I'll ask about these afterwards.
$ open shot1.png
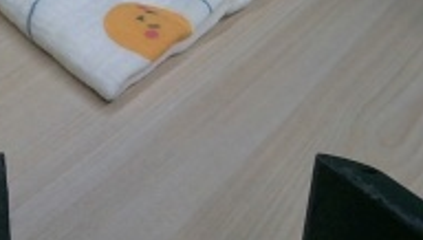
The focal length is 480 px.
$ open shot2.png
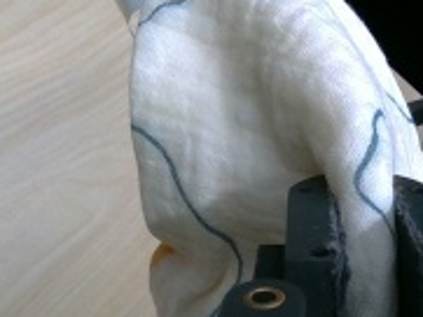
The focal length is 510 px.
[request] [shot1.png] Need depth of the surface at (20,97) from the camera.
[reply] 17.0 cm from the camera.
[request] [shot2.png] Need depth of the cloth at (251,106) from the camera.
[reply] It's 10.9 cm away.
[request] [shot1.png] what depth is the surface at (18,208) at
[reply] It's about 14.2 cm away.
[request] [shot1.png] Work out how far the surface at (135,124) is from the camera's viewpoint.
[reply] It's about 17.6 cm away.
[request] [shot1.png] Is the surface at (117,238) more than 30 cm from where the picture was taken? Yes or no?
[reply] no
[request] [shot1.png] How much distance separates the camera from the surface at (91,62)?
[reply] It's roughly 17.8 cm from the lens.
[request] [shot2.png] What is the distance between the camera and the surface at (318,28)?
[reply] Somewhere near 10.5 cm.
